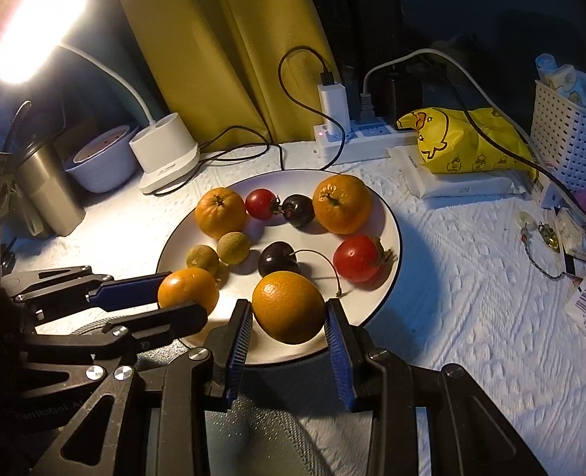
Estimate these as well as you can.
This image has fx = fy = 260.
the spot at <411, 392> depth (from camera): 6 centimetres
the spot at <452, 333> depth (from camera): 13 centimetres
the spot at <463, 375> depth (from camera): 6 centimetres
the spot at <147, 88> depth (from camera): 30 centimetres
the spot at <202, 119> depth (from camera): 35 centimetres
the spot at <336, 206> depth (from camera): 18 centimetres
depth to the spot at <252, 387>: 13 centimetres
